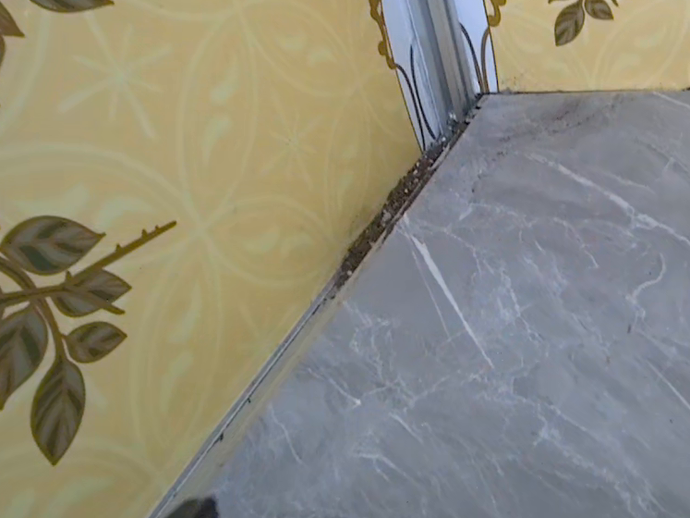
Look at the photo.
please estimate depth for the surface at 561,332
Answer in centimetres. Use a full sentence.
The z-distance from the camera to the surface at 561,332 is 31.6 centimetres.
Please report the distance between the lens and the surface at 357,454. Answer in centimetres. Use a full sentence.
The surface at 357,454 lies at roughly 31.0 centimetres from the camera.
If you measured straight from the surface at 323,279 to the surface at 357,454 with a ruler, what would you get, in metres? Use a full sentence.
The surface at 323,279 and the surface at 357,454 sit about 0.192 metres from each other.
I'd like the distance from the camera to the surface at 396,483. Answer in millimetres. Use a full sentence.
The range from the camera to the surface at 396,483 is 290 millimetres.
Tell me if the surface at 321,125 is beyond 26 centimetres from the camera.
Yep
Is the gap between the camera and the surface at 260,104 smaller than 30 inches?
Yep
